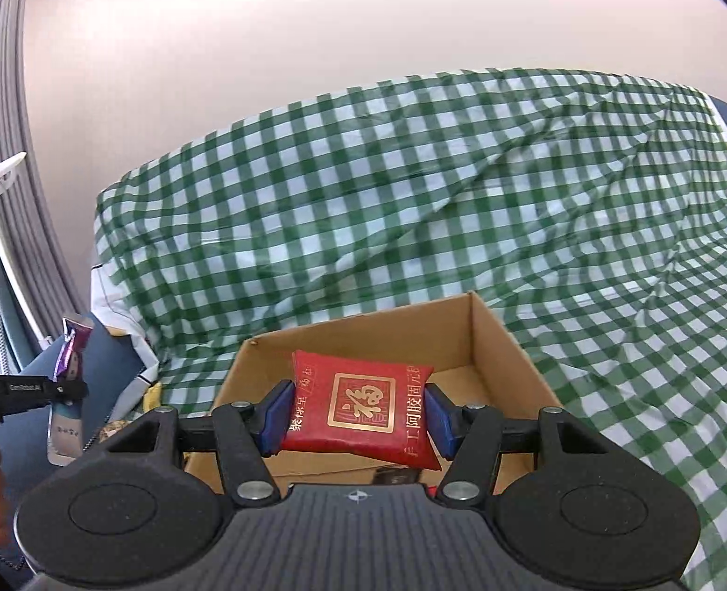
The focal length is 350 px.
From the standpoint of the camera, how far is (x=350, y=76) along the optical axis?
0.690m

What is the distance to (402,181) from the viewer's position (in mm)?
615

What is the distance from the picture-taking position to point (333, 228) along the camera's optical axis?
0.631 meters

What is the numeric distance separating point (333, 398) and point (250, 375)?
29.4 cm

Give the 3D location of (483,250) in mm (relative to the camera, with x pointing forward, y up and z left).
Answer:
(623, 84, -224)

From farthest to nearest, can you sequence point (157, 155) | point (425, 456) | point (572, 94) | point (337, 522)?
point (157, 155) → point (572, 94) → point (425, 456) → point (337, 522)

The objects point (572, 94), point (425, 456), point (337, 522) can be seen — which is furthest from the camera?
point (572, 94)

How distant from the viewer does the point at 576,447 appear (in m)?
0.070

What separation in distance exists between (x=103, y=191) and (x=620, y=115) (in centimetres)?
120.6

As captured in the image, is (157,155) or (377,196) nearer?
(377,196)

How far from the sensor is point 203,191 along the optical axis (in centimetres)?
63.6

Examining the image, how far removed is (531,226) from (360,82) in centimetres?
49.1

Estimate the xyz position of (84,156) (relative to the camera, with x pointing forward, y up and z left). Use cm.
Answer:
(73.3, 42.6, 83.1)

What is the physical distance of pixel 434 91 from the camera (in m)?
0.594

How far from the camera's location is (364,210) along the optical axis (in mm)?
629

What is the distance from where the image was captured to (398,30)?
2.115 feet

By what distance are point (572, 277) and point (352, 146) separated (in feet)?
1.568

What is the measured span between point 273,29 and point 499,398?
0.883m

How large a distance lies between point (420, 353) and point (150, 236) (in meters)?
0.565

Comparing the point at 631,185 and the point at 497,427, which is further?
the point at 631,185

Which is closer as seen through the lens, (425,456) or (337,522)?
(337,522)

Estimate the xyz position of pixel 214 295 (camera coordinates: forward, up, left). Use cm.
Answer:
(64.5, 0.2, 29.4)

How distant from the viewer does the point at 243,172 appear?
0.628 metres
